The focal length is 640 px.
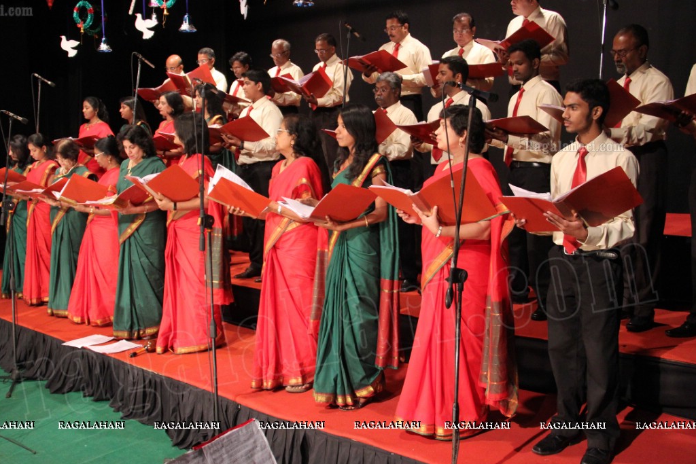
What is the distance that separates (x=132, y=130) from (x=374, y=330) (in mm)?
2301

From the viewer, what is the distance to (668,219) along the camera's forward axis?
4.77 m

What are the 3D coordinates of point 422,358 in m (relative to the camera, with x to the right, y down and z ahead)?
(0.32, 0.54, 2.73)

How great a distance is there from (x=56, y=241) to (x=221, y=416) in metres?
2.83

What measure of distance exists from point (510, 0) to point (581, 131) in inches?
145

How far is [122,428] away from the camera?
3645 millimetres

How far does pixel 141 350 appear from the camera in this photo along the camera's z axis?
4045 millimetres

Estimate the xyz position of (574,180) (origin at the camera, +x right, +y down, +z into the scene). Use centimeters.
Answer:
(89, -20, 254)

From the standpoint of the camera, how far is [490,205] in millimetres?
2478

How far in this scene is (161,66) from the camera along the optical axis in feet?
28.3

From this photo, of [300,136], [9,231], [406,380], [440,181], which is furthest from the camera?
[9,231]

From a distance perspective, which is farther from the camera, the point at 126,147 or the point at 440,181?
the point at 126,147

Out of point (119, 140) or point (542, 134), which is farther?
point (119, 140)

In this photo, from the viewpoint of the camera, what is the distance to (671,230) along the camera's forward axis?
4159mm

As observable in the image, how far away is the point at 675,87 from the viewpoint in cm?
489

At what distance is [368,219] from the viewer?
310 cm

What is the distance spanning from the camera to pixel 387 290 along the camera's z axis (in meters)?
3.10

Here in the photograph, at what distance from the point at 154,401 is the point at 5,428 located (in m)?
0.86

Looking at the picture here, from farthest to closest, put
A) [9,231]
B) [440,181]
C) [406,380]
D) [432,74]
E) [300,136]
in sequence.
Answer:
[9,231] > [432,74] > [300,136] > [406,380] > [440,181]

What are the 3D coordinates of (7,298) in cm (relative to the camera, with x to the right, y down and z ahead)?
(-310, 61, 576)

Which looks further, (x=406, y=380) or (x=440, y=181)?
(x=406, y=380)

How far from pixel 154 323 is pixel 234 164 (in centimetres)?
122

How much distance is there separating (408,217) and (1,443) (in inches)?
102
